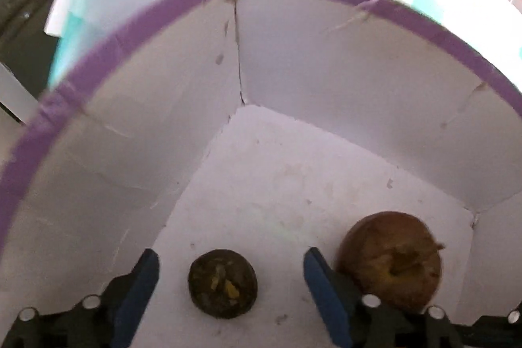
The dark shrivelled fruit at (222, 289) is approximately 0.039 metres in width.
The camera is separated from the brown rotten apple at (392, 259) by 0.091 metres.
The distance between the lens and the dark shrivelled fruit at (222, 289) is 0.124 metres.
